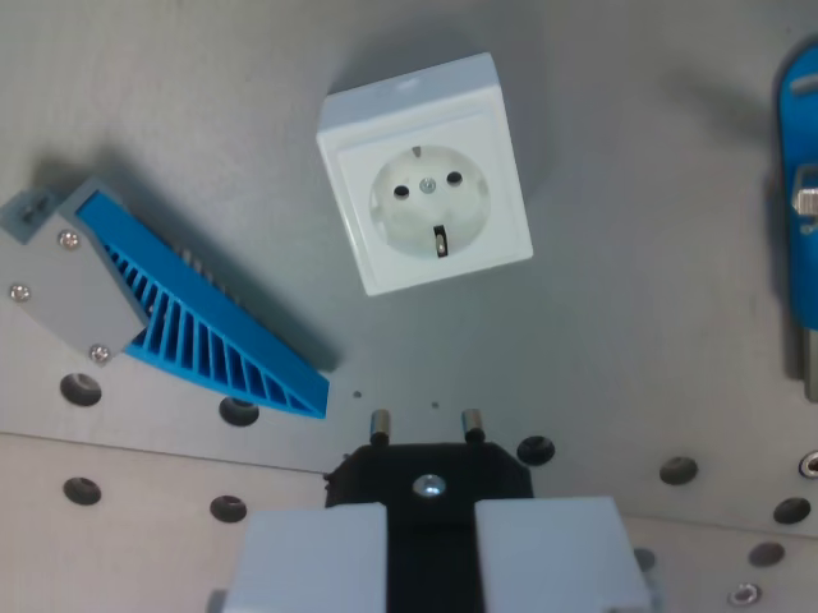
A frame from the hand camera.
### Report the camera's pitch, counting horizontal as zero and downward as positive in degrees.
62 deg

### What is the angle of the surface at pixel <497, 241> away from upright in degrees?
89 deg

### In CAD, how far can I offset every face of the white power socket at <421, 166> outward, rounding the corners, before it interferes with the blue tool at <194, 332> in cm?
5.9 centimeters

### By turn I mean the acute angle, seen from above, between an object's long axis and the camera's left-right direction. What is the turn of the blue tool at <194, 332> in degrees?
47 deg

